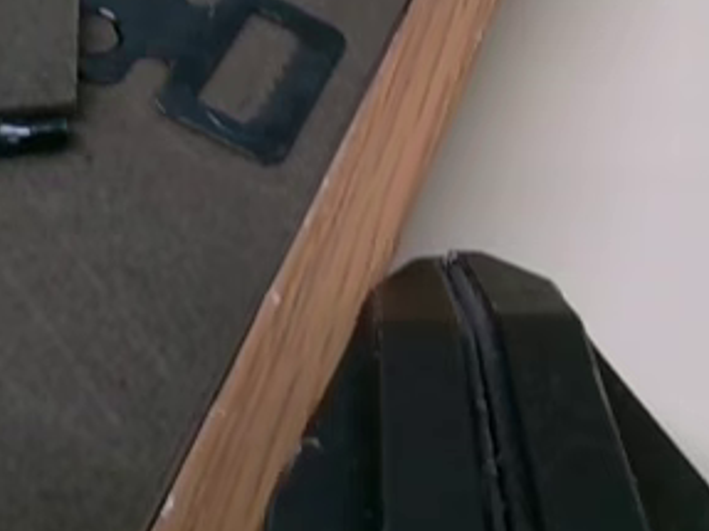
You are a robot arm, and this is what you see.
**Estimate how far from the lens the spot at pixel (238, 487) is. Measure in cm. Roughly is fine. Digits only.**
9

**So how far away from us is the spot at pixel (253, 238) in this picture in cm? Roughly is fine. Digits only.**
10

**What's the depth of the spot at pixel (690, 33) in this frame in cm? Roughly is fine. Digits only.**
16

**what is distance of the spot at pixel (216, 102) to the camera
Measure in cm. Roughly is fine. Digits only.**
11

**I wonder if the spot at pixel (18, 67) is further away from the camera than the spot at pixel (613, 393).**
Yep

